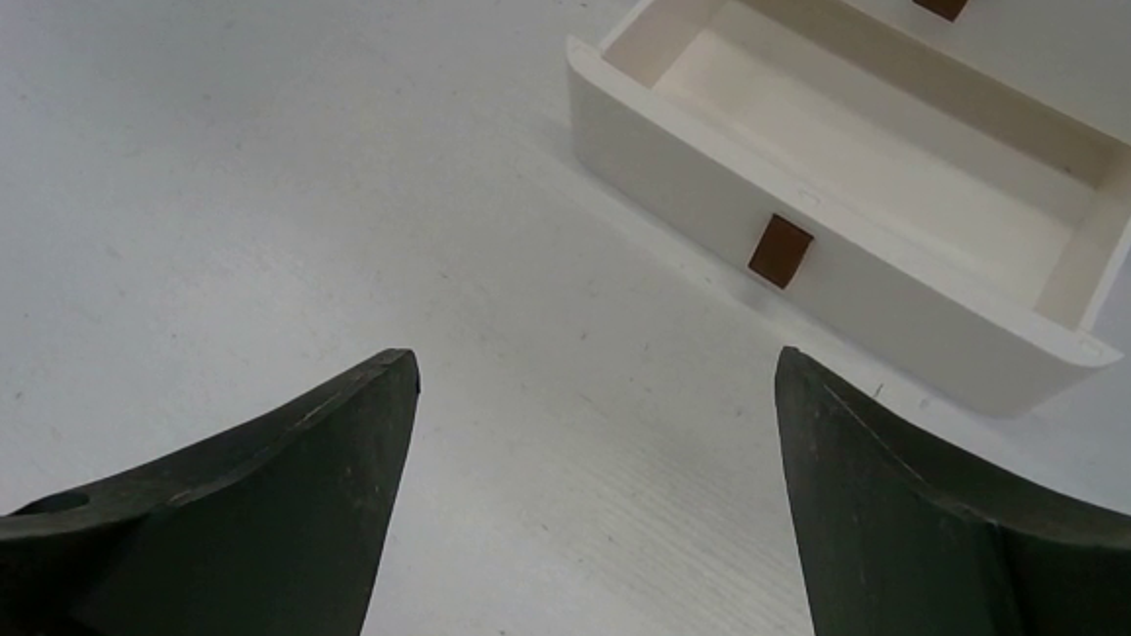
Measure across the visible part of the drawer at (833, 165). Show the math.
Actual size ≈ 23.9 cm
Opposite edges: (601, 47), (1101, 302)
Size in the image = √((1101 − 601)² + (302 − 47)²) = 561 px
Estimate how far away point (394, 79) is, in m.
0.436
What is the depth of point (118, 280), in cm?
38.1
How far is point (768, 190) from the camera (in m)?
0.323
